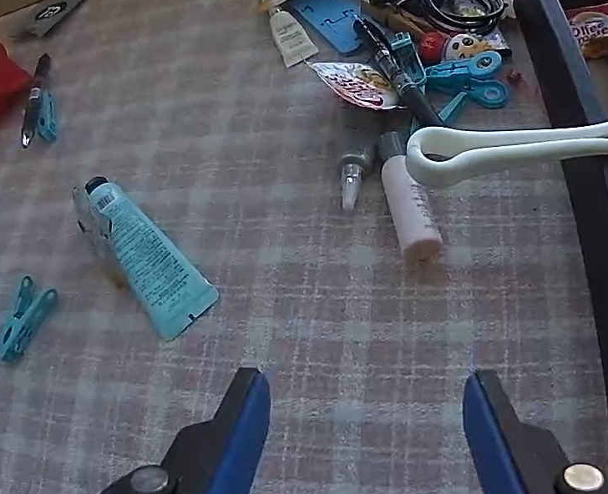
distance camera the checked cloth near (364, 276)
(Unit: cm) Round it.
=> 26 cm
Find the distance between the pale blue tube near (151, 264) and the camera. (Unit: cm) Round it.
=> 28 cm
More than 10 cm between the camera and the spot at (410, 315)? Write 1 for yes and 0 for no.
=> 1
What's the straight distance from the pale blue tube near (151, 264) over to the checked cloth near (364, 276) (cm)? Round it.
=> 12 cm
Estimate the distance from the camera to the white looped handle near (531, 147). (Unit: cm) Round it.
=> 19 cm
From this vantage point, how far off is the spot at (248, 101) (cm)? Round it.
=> 34 cm
